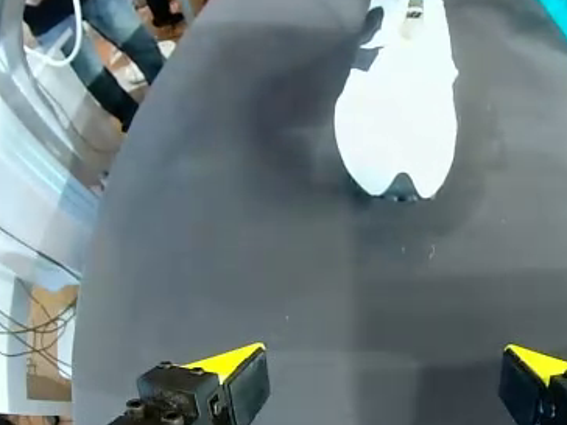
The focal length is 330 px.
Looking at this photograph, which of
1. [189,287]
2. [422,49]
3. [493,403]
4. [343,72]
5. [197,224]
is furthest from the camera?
[343,72]

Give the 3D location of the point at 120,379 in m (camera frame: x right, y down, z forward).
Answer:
(-0.168, 0.147, 0.257)

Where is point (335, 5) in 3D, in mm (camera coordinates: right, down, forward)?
(57, -328, 442)

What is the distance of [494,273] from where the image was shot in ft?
0.721

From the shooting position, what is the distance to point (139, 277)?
0.973 feet

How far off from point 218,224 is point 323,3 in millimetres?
391

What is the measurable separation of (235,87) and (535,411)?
1.337 feet

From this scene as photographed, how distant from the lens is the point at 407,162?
223mm

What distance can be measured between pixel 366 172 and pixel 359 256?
6.7 cm

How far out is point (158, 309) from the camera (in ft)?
0.911

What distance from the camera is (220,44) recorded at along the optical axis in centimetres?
44.6

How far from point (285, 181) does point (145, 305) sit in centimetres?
17.7

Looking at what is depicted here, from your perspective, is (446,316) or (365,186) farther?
(365,186)

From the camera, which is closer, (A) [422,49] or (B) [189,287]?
(A) [422,49]

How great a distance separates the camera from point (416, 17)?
26.1 centimetres

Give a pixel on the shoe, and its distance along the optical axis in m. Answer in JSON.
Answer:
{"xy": [399, 89], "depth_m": 0.227}

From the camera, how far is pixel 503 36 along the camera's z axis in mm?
351

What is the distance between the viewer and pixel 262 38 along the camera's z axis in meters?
0.429
